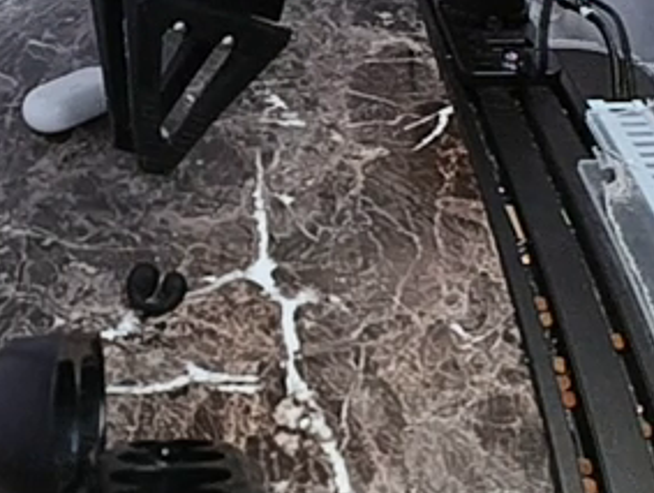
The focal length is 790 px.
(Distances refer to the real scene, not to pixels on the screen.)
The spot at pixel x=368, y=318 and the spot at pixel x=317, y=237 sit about 5.9 centimeters from each other.
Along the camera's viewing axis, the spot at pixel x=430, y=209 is 40.1 centimeters out.
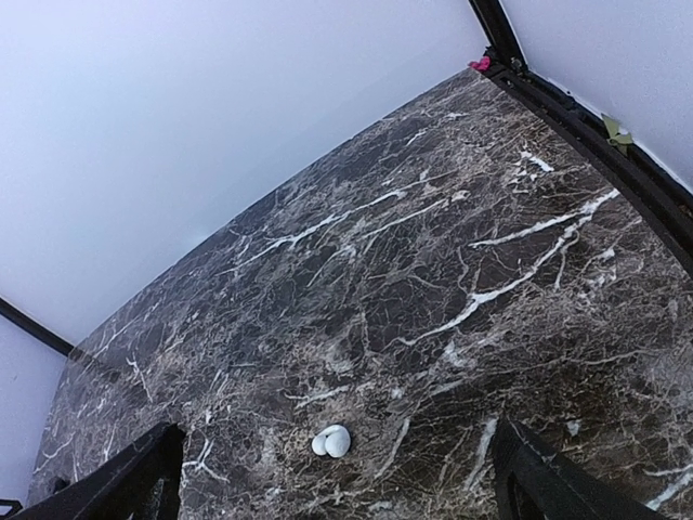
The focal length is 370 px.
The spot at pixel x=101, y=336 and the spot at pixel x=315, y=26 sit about 71.2 centimeters from each other.
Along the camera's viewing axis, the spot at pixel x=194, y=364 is 38.7 centimeters out.
